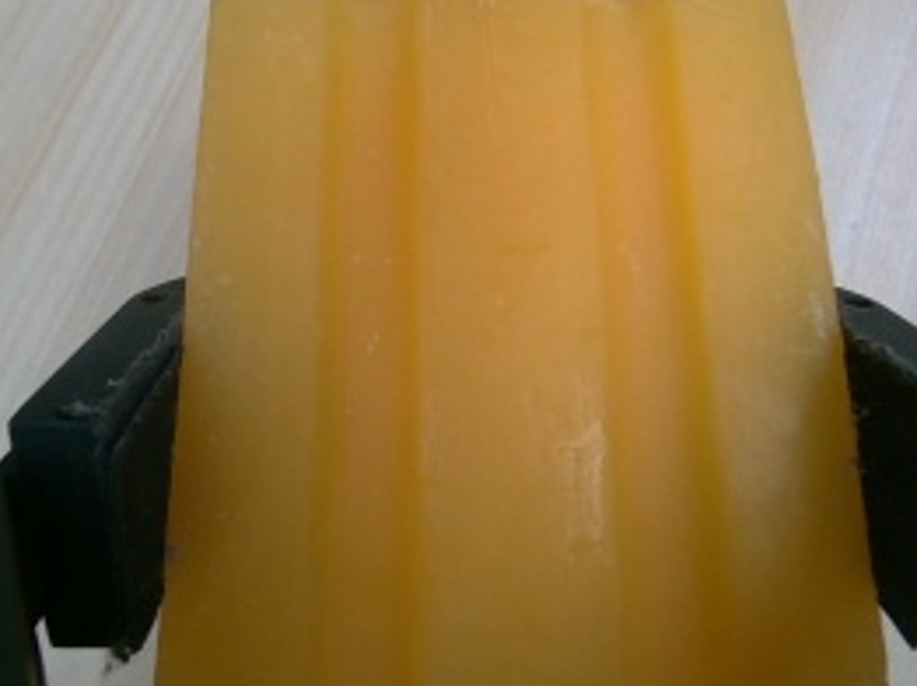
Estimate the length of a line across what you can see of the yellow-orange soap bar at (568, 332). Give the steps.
Physical span ~ 6.7 cm
Opposite edges: (187, 332), (834, 332)
Apparent span = 834 - 187 = 647 px
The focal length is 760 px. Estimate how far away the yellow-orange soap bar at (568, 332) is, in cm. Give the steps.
Distance = focal length * physical span / apparent span = 760 * 6.7 / 647 = 7.9 cm
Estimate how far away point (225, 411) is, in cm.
7.7
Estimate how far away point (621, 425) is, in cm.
7.5
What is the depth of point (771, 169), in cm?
8.1
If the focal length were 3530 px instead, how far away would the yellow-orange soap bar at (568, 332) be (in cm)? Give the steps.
Distance = focal length * physical span / apparent span = 3530 * 6.7 / 647 = 36.6 cm
